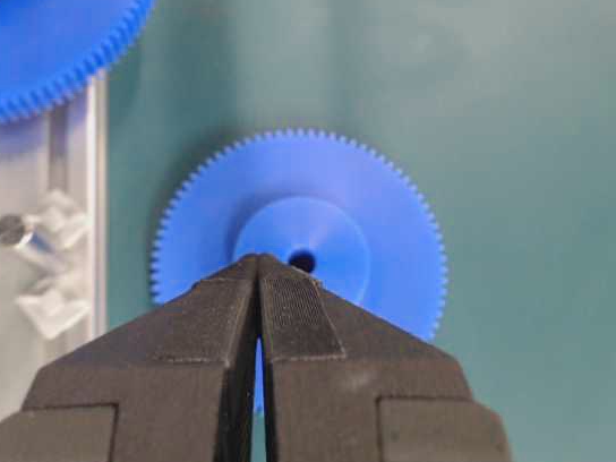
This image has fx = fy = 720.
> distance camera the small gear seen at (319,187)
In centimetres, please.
32.8
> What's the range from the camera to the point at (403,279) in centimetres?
32.0
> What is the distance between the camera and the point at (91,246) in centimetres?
29.9
